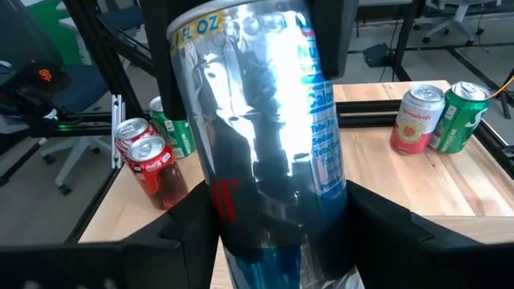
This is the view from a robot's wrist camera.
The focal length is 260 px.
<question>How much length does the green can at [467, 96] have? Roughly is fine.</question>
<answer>Approximately 13 cm</answer>
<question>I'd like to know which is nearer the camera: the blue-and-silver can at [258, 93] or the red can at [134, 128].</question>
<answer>The blue-and-silver can</answer>
